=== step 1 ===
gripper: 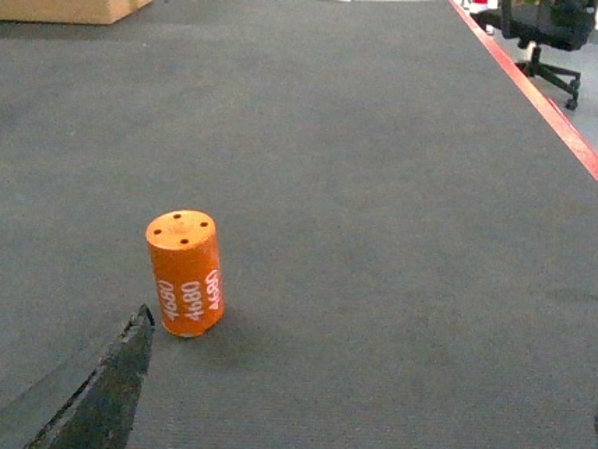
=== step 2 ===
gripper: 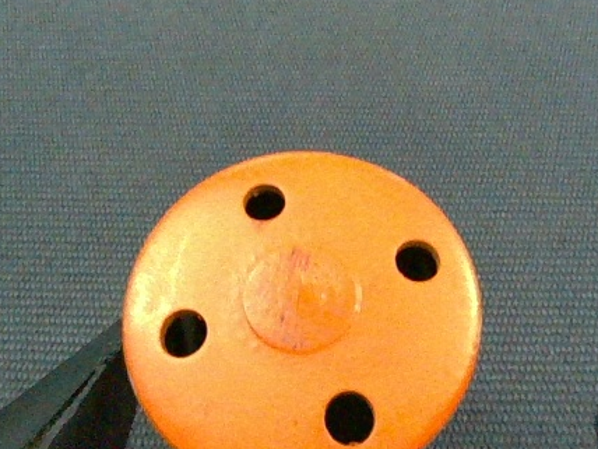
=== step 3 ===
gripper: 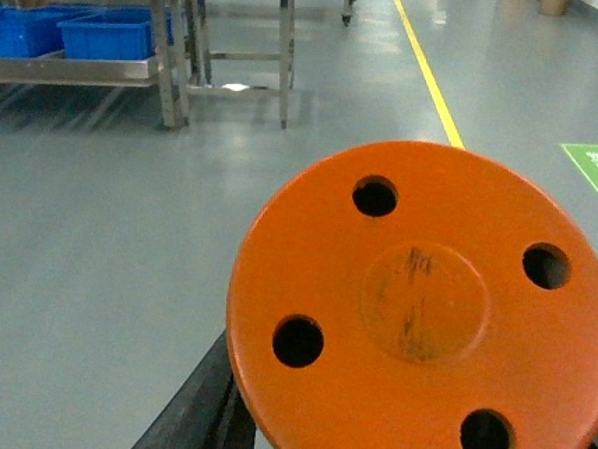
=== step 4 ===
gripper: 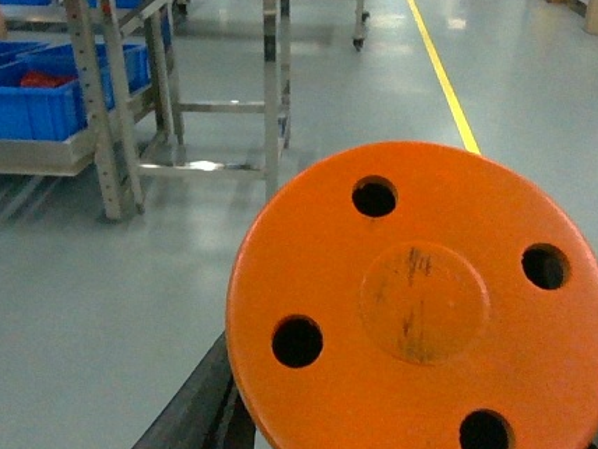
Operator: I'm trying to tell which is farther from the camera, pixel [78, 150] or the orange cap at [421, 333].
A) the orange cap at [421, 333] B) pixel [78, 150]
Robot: B
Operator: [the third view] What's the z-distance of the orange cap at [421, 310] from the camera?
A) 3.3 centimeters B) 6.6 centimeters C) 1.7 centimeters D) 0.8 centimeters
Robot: B
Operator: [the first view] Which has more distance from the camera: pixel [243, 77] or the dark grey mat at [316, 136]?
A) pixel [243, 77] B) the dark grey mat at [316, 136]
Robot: A
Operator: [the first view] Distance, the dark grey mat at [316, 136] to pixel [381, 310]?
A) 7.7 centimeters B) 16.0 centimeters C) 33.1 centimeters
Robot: C
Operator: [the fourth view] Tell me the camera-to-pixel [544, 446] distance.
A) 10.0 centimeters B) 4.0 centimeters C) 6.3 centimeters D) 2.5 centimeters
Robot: C
